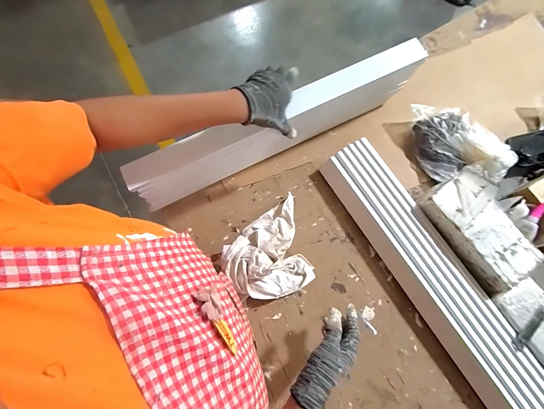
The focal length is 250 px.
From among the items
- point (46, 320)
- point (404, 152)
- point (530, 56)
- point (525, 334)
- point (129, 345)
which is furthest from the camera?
point (530, 56)

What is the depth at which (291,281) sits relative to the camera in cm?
52.9

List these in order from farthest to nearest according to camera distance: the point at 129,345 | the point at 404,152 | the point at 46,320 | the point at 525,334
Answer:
the point at 404,152, the point at 525,334, the point at 129,345, the point at 46,320

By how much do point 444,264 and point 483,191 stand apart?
0.166m

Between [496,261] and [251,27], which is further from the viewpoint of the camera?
[251,27]

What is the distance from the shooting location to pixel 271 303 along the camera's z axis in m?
0.544

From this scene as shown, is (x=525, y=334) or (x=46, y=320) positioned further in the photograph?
(x=525, y=334)

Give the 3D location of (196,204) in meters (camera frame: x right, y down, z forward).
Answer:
(-0.181, -0.001, 0.608)

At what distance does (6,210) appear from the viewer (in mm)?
167

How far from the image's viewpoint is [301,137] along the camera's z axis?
62.1cm

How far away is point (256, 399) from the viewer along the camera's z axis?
232 millimetres

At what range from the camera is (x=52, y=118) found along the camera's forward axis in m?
0.277

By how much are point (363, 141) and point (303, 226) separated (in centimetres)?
24.8

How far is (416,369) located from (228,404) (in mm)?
485

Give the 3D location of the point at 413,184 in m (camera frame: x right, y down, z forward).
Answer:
(0.354, -0.049, 0.632)

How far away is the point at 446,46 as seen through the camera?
28.97 inches

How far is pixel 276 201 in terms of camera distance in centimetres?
61.1

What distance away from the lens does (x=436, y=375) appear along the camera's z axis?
0.510 meters

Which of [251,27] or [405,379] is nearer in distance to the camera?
[405,379]

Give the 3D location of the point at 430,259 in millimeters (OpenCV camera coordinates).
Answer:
(347, 119, 550)

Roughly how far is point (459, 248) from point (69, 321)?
0.626 meters

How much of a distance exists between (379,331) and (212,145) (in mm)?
508

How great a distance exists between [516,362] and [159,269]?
66.2 centimetres
